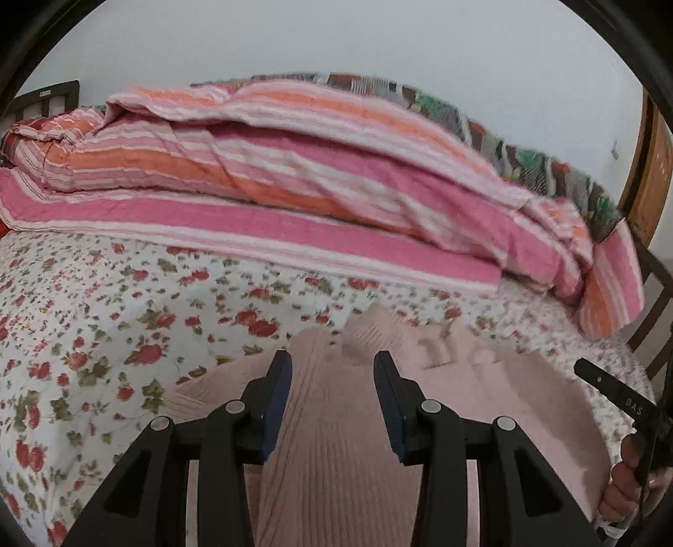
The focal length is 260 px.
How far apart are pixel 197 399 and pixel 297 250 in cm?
21.6

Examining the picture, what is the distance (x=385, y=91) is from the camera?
37.1 centimetres

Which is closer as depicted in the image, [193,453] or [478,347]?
[193,453]

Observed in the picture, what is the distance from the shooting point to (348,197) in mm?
338

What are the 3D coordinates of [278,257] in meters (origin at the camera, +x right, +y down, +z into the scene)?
(-0.065, -0.042, 0.304)

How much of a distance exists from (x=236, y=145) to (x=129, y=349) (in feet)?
0.93

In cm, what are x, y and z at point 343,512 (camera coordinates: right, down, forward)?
(0.6, 11.6, 10.0)

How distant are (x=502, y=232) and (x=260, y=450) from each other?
452mm

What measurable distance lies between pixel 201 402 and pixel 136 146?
0.39m

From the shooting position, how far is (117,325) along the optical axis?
16.8cm

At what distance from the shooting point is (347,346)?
0.21 meters

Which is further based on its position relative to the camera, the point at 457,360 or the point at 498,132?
the point at 498,132

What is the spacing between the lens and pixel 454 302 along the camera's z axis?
0.33 m

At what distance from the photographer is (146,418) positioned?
0.12 metres

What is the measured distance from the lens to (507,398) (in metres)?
0.19

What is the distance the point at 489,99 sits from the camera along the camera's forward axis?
0.40 m

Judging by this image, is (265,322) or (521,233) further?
(521,233)
